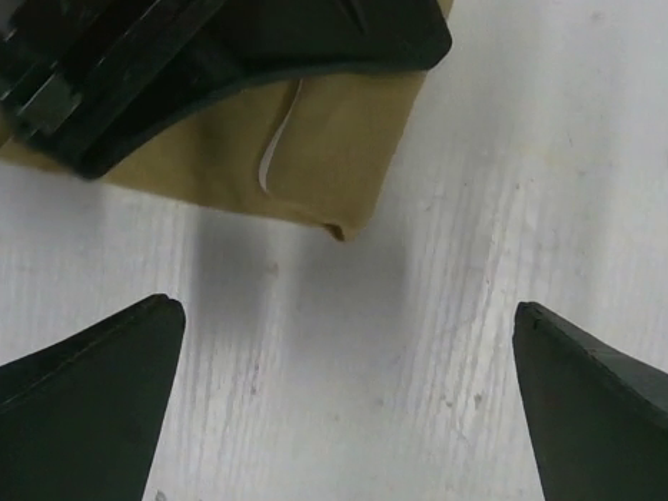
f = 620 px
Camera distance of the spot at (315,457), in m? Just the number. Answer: 0.229
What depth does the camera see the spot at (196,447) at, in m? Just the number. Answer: 0.228
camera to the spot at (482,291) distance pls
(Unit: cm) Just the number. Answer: 22.3
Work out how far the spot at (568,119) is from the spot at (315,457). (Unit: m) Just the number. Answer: 0.153
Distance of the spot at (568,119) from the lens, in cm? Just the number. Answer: 21.6
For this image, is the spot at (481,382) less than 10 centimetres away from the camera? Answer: No.
